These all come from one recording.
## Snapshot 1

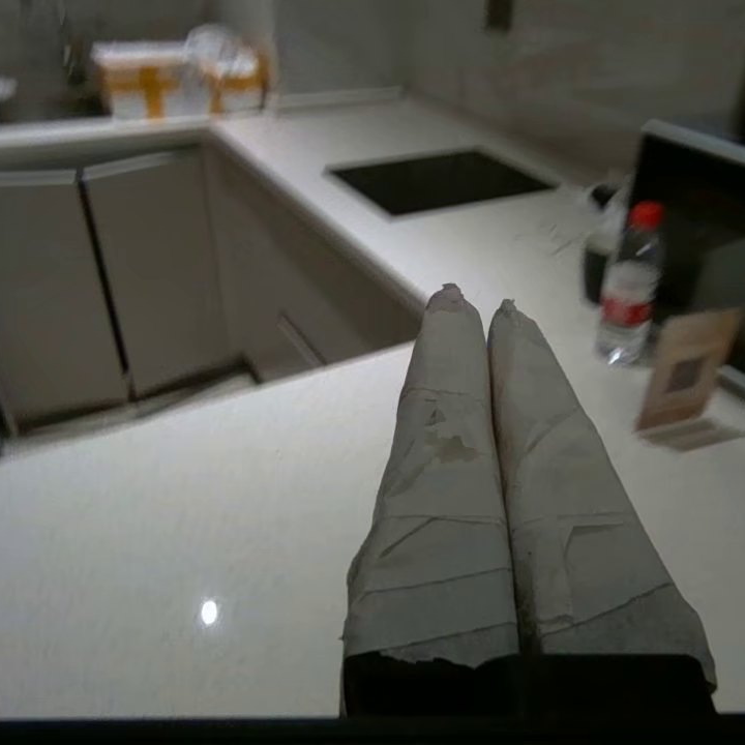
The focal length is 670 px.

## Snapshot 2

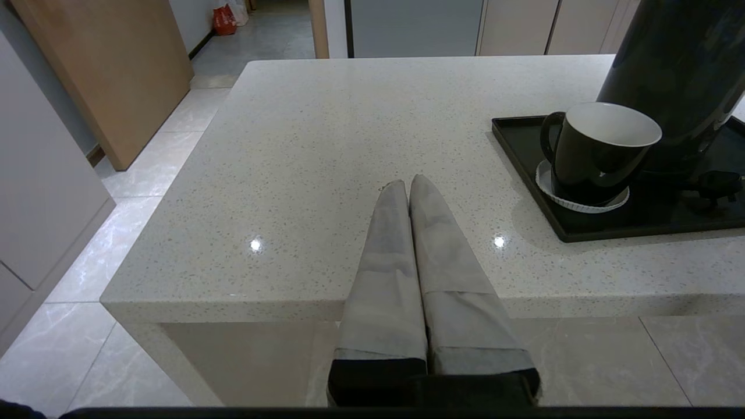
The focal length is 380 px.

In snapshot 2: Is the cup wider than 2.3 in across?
yes

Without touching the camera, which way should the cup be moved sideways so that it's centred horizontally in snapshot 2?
left

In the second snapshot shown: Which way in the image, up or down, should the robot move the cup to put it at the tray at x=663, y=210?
down

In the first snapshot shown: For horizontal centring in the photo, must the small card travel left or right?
left

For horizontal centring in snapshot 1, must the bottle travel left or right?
left

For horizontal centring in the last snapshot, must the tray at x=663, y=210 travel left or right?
left

